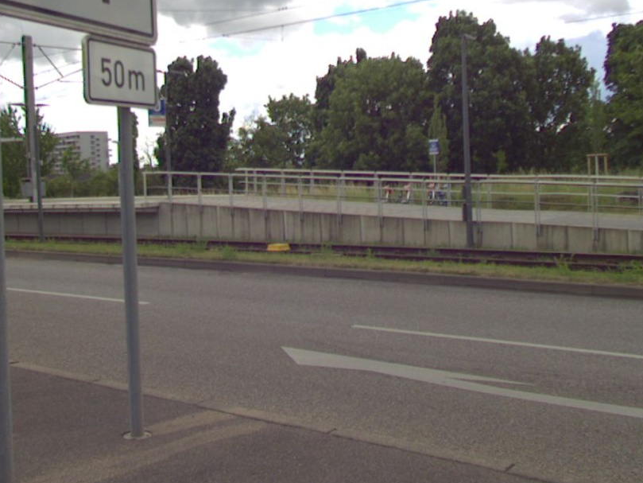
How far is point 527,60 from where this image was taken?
149 ft

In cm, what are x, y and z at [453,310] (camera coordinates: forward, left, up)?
(918, -148, -74)

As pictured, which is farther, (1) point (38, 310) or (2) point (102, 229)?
(2) point (102, 229)

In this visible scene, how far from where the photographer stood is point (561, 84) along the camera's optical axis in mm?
46483

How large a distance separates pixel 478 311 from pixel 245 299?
2931 millimetres

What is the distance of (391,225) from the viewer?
1946 cm

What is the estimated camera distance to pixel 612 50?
4480 cm

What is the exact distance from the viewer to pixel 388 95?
43.6 m

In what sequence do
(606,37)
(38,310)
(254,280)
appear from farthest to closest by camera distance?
(606,37) → (254,280) → (38,310)

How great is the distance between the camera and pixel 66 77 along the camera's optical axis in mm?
31401

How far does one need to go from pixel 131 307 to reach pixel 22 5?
6798 millimetres

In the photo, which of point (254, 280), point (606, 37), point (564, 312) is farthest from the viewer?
point (606, 37)

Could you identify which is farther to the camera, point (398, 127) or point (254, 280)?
point (398, 127)

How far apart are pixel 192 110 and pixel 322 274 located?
4898 centimetres

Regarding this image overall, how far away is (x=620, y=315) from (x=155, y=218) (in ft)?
57.1

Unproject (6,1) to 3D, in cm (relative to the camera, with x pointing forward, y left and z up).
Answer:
(326, 135, 100)

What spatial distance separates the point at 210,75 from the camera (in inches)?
2206

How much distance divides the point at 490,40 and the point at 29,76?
87.7 ft

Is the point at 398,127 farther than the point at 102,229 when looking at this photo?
Yes

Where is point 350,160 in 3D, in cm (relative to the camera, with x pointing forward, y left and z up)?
(4459, -157, 445)

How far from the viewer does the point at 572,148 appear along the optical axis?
45942mm

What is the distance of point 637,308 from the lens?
30.4 ft

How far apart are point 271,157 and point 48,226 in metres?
16.9
